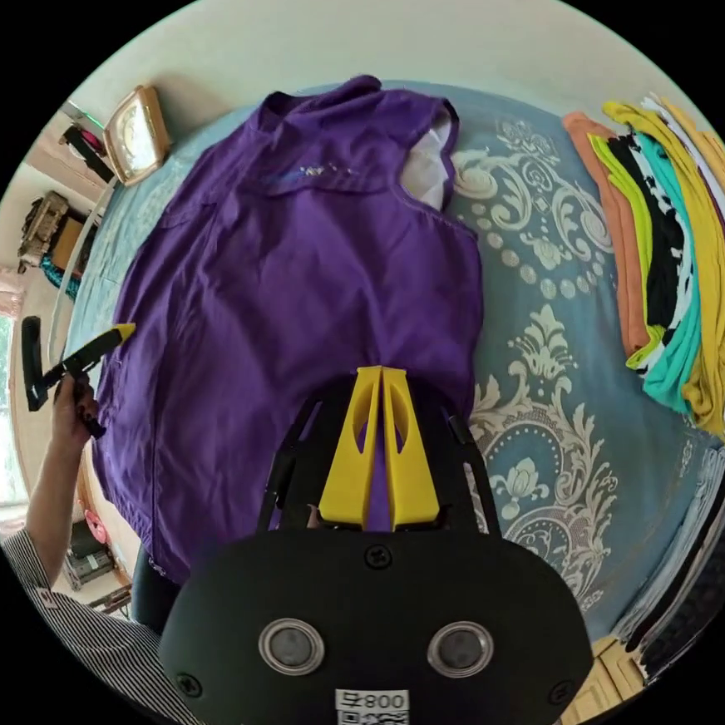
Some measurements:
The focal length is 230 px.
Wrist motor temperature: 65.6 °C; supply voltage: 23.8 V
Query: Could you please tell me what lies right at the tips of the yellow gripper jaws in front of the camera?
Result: The jaw tips are at the purple vest, though it isn't clear whether they are gripping it.
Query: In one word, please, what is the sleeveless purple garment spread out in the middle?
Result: Vest
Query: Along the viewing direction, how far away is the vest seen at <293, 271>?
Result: Looks like 6.7 inches.
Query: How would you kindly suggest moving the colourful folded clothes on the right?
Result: Please support the pile from underneath and lift it gently so the folds stay neat.
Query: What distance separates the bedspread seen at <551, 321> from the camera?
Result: The bedspread seen at <551, 321> sits about 5.4 inches away.
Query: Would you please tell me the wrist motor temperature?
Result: It is 65.6 °C.
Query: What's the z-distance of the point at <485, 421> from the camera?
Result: 5.5 inches.
